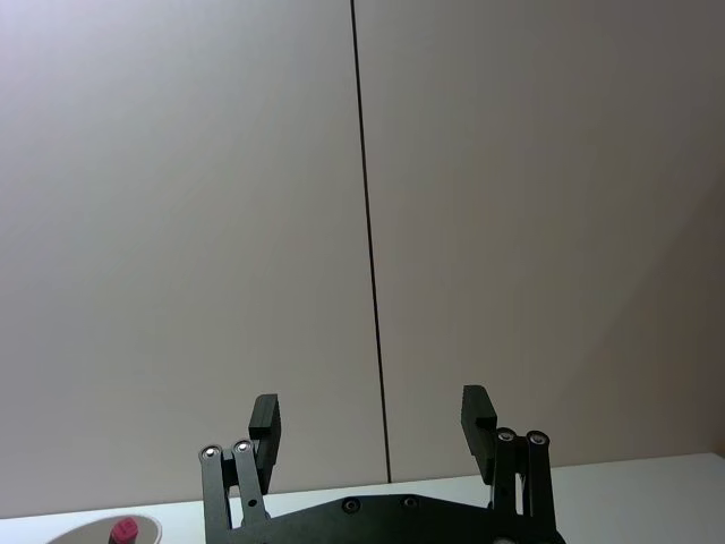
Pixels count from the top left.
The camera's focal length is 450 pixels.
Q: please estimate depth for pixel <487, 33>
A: 49.9 cm, roughly.
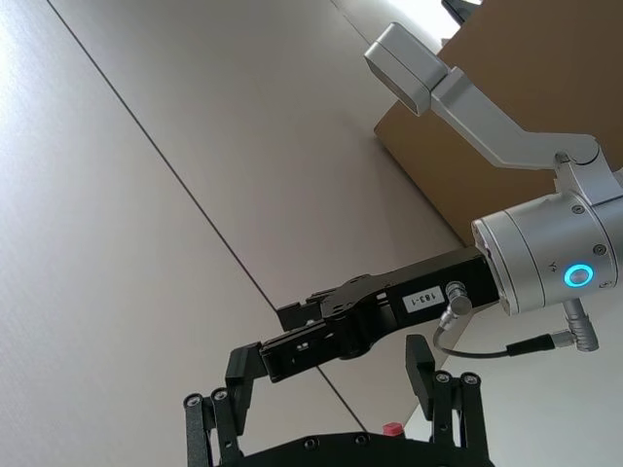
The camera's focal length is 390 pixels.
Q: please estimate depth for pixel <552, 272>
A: 20.7 cm, roughly.
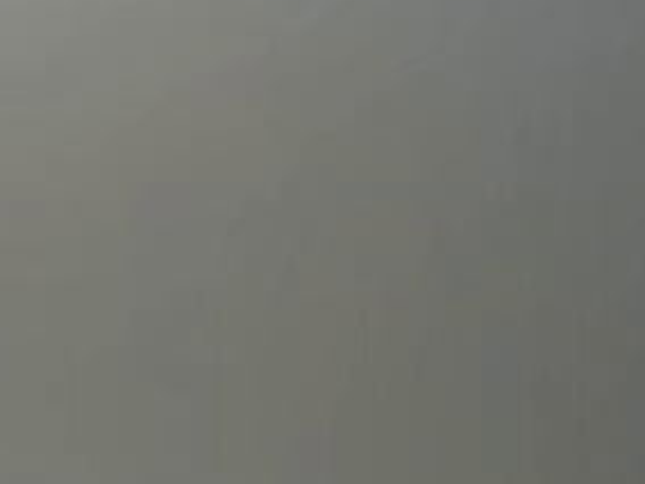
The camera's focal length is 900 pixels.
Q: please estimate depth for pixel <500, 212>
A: 41.2 cm, roughly.
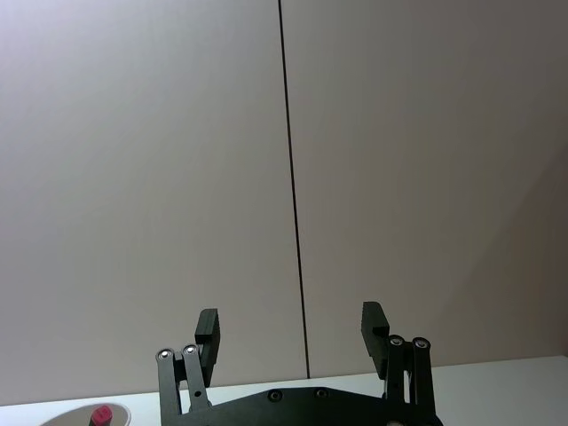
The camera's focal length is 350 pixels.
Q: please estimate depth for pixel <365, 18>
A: 49.7 cm, roughly.
